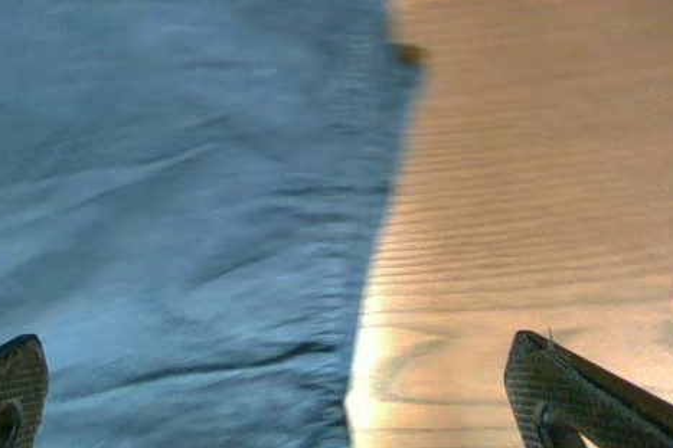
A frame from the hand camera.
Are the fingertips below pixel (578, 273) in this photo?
Yes

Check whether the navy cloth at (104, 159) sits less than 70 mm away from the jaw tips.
No

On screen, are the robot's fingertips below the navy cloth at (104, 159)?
Yes

